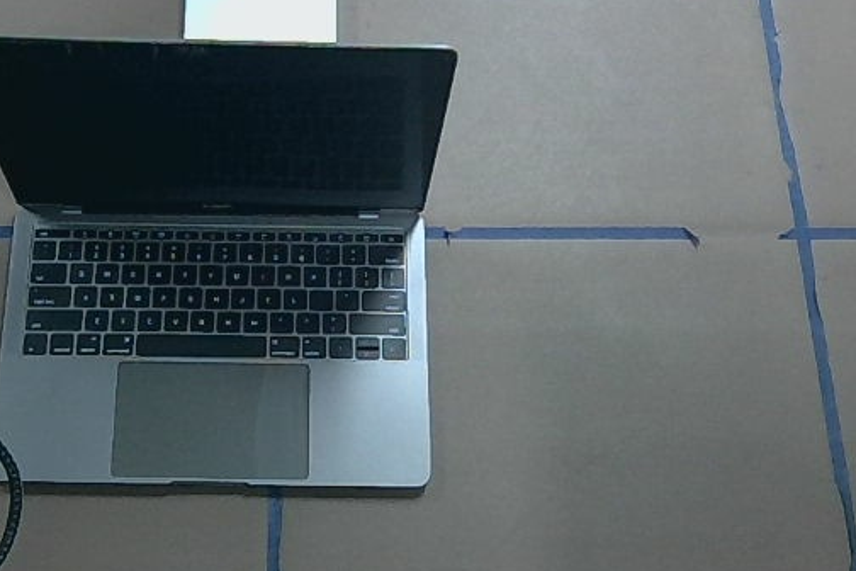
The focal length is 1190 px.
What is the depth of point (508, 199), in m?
0.907
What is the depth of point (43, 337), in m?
0.856
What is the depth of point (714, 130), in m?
0.934
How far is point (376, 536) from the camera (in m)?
0.817
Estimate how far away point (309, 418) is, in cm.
83.6
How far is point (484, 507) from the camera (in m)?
0.824
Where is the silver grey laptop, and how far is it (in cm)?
(218, 267), 87.7 cm
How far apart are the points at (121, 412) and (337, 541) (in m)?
0.177
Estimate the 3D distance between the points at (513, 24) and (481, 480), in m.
0.389
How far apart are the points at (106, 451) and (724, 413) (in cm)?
44.0
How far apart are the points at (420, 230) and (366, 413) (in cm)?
15.4
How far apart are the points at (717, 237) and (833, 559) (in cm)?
25.1
